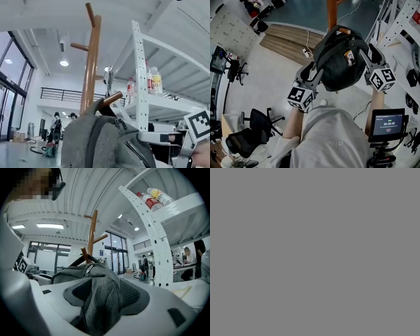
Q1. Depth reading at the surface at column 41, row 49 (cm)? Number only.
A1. 473.3

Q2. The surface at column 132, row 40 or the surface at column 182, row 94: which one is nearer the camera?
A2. surface at column 132, row 40

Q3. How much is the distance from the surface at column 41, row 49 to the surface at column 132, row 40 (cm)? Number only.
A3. 539.2

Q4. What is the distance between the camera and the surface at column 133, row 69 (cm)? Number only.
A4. 99.1

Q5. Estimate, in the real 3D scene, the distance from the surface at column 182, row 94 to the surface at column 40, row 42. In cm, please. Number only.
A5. 545.5

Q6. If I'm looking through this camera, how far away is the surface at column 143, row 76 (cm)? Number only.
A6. 51.4

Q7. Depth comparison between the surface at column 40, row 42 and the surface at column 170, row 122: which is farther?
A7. surface at column 40, row 42

